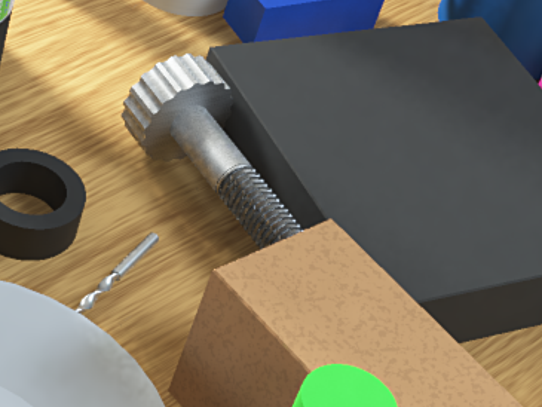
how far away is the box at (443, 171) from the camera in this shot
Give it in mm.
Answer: 752
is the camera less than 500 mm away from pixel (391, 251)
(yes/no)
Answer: No
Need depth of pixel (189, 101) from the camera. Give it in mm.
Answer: 738
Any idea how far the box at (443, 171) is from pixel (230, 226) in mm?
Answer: 99
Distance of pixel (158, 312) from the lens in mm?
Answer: 692
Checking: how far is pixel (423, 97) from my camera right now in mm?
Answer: 789
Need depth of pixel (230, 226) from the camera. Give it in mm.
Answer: 742
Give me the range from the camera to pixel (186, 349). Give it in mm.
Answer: 644
